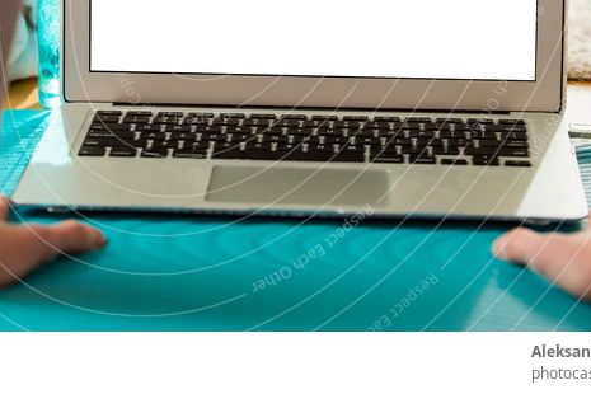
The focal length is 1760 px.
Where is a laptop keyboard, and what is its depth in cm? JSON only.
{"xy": [306, 140], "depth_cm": 109.5}
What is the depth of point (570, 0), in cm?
110.5
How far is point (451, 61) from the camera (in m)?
1.13
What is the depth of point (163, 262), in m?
1.02
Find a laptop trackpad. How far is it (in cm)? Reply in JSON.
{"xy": [296, 186], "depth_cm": 104.5}
